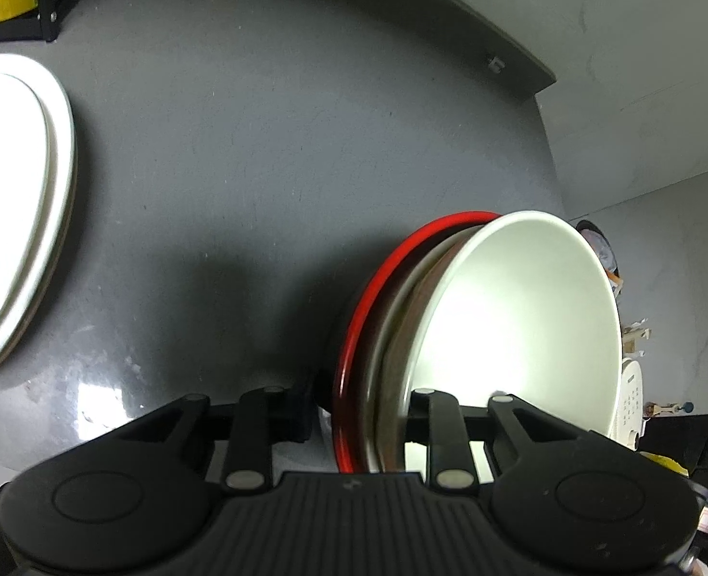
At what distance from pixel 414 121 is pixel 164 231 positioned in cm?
22.4

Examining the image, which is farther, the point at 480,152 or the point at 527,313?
the point at 480,152

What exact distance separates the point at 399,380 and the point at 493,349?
120 millimetres

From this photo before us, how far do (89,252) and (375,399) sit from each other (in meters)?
0.165

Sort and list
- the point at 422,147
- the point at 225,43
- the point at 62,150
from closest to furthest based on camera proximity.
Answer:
the point at 62,150
the point at 225,43
the point at 422,147

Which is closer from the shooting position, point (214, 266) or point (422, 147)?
point (214, 266)

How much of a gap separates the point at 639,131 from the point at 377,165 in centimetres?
60.2

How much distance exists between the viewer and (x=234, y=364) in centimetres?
18.5

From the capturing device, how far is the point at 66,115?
0.122m

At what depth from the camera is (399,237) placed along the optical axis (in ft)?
0.835

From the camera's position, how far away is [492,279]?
0.194m

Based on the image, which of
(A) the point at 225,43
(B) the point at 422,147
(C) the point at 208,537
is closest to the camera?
(C) the point at 208,537

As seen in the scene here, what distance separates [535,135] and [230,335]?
1.441 ft

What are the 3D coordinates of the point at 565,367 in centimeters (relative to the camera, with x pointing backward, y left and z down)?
(-18.1, -12.4, 4.6)

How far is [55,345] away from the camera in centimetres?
13.8

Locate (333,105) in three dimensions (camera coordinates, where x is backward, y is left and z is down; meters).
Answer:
(-0.250, 0.015, -0.139)

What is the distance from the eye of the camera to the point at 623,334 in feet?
2.005

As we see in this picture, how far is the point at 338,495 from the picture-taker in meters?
0.056

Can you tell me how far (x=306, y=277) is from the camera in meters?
0.215

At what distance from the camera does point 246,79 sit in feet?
0.715

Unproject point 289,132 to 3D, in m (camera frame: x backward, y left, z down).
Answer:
(-0.227, 0.044, -0.106)

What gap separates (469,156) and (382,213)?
133 mm

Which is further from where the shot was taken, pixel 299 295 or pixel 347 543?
pixel 299 295
